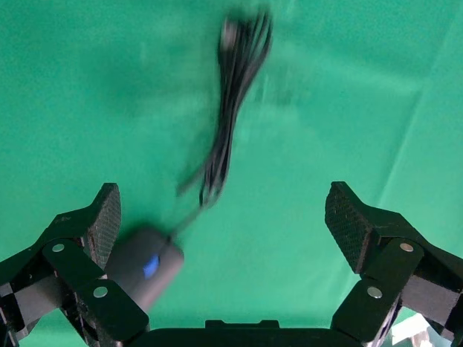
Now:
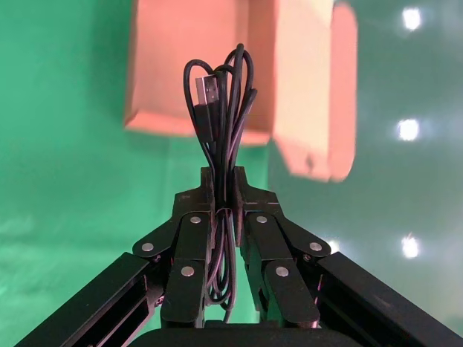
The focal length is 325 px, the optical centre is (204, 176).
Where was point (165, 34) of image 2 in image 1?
out of view
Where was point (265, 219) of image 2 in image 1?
on the gripper
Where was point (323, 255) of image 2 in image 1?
on the gripper
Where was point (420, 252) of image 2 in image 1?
out of view
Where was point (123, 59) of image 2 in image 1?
out of view
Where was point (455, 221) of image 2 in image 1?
out of view
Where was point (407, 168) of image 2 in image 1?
out of view
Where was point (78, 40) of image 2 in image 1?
out of view
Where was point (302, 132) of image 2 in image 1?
out of view
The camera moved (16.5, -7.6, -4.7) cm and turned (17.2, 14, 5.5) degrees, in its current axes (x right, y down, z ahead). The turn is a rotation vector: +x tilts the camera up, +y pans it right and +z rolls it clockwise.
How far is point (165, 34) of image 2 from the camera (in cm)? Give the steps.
In image 1: out of view, so can't triangulate
Estimated depth ~ 38.8 cm
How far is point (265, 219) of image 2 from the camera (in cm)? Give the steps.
In image 1: it moves with the camera, so can't triangulate
Estimated depth ~ 11.5 cm
